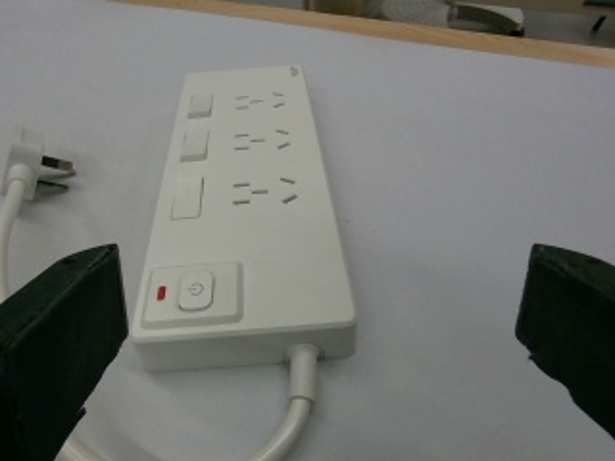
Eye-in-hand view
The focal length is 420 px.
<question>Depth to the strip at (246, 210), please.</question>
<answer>195 mm</answer>
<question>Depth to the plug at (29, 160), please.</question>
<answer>215 mm</answer>
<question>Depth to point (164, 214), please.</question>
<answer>194 mm</answer>
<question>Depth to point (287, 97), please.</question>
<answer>266 mm</answer>
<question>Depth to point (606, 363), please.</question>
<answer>75 mm</answer>
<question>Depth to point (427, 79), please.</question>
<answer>330 mm</answer>
